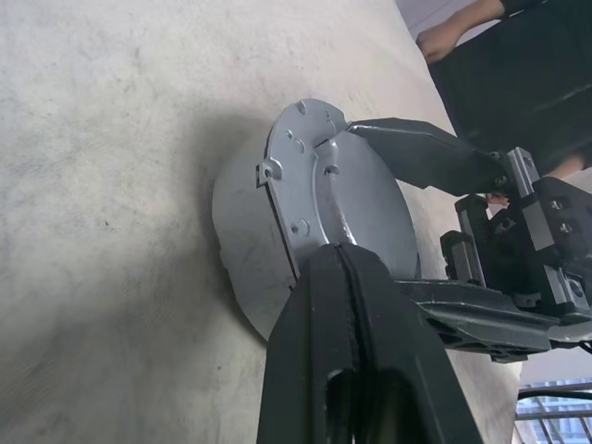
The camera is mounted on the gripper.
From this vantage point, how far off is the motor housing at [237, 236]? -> 10.6 cm
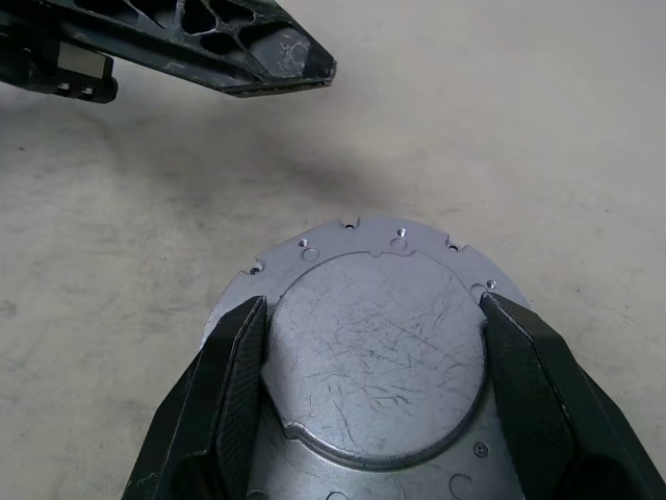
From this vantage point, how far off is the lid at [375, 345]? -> 9.5 cm
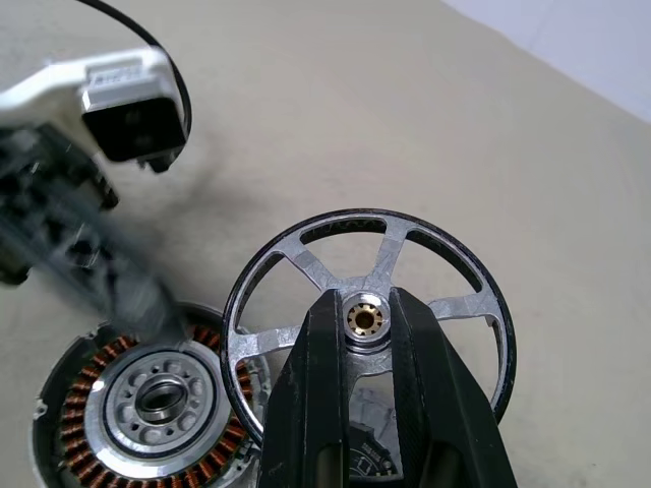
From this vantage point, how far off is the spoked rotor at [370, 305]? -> 9.9 cm
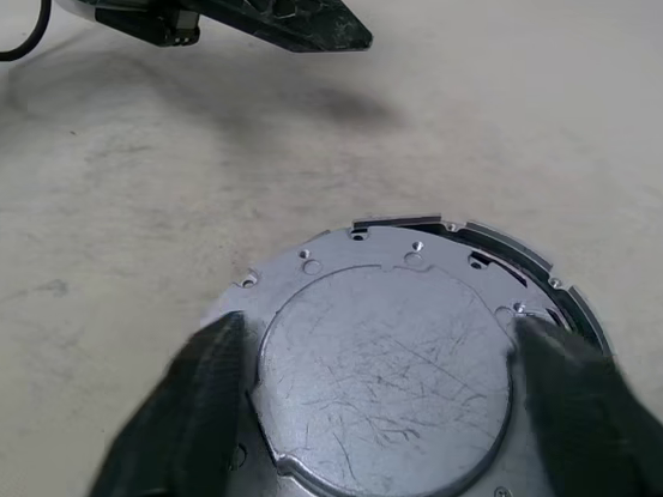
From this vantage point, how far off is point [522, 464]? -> 8.5 cm
